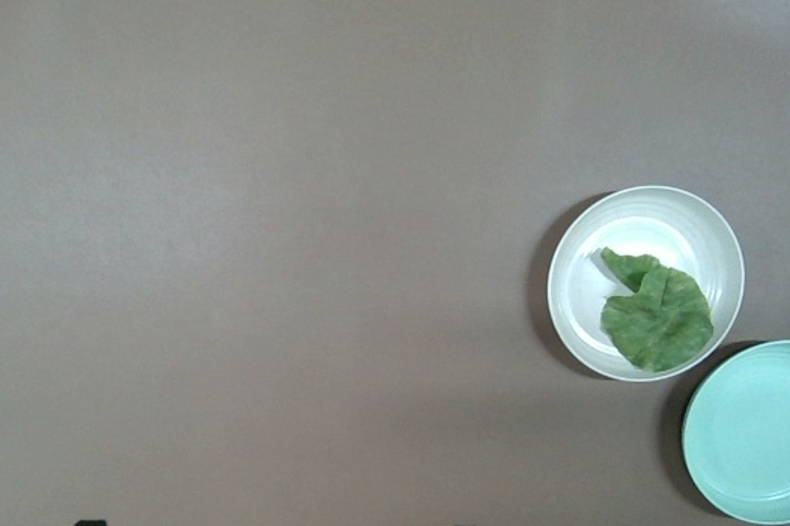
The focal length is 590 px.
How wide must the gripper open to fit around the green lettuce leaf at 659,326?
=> 10.6 cm
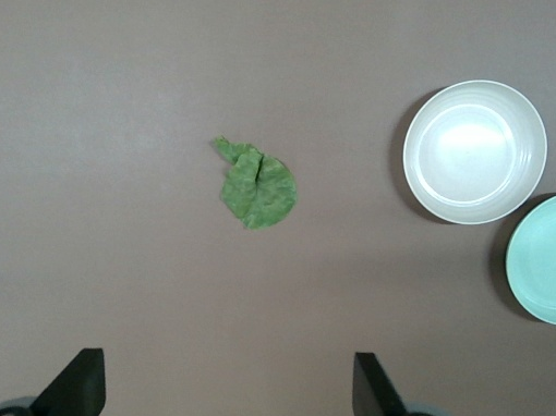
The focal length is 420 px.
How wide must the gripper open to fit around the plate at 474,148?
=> 19.6 cm
